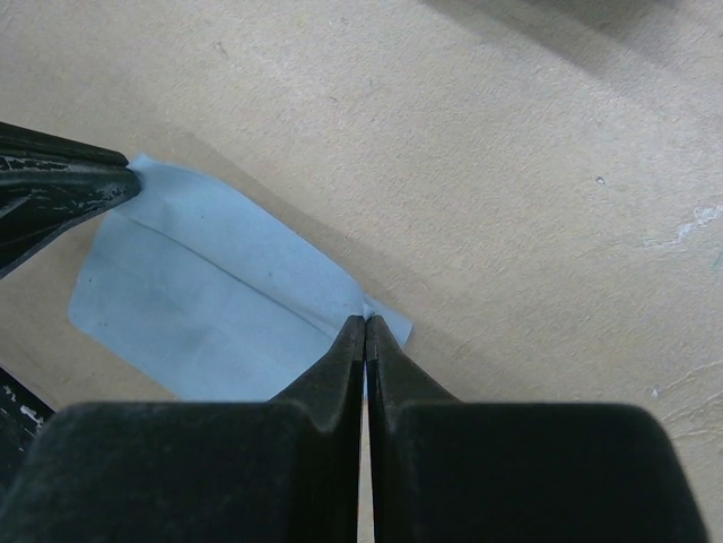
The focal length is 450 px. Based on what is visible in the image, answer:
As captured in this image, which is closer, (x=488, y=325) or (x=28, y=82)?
(x=488, y=325)

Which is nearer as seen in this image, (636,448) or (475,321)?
(636,448)

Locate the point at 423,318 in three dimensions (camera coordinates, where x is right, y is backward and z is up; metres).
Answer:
(0.021, -0.173, -0.016)

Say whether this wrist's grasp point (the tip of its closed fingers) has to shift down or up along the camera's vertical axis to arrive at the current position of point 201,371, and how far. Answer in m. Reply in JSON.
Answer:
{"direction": "down", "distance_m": 0.025}

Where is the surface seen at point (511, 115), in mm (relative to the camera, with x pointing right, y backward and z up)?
(51, -157, 57)

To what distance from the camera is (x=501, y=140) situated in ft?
0.522

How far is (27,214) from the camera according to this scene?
0.453 ft

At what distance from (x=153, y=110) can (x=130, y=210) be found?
0.043 metres

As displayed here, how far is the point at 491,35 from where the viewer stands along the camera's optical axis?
155mm

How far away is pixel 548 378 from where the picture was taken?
0.549 ft

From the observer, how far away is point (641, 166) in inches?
5.98

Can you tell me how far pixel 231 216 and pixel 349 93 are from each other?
65mm

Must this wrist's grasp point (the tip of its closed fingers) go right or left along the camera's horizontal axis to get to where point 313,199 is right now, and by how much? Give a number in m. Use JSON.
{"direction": "left", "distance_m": 0.021}

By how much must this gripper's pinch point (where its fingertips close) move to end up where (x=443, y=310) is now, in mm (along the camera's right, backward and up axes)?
(30, -21, 3)

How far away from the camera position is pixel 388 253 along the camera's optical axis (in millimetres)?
172

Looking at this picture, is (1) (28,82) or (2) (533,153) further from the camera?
(1) (28,82)

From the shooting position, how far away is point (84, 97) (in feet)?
0.610

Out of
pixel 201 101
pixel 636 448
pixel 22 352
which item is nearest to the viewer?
pixel 636 448

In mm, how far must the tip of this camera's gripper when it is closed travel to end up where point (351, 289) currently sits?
22

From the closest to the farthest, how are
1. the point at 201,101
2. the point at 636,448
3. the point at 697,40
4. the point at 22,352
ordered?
the point at 636,448 < the point at 697,40 < the point at 201,101 < the point at 22,352

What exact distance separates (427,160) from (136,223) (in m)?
0.124

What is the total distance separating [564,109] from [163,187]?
0.150 metres

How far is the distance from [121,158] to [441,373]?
0.143 meters

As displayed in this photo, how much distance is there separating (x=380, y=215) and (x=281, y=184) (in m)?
0.041

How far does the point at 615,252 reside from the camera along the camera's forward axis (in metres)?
0.157

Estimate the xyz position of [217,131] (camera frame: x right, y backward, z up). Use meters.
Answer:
(-0.061, -0.178, 0.059)

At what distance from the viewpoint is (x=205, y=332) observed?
0.189 metres
